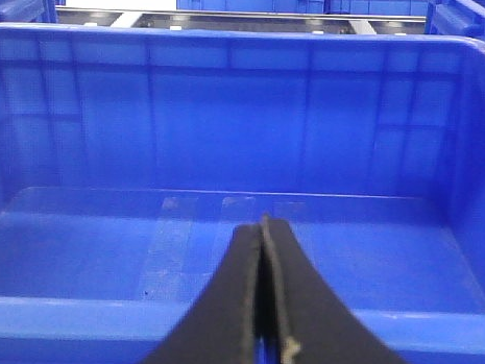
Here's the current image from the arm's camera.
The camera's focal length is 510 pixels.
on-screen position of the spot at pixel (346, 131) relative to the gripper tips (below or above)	above
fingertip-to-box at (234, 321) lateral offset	0.5 cm left
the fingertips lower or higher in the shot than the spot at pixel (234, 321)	higher
